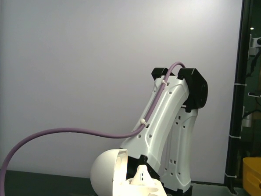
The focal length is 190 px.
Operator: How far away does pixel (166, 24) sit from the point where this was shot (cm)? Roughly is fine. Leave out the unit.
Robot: 74
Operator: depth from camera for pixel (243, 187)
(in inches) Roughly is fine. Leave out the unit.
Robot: 28
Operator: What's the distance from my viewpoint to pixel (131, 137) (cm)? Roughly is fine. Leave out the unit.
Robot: 32
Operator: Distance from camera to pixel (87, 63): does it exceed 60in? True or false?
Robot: False.
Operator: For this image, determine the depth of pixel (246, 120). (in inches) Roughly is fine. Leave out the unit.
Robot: 28
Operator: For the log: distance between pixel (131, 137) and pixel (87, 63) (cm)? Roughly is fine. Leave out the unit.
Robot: 54
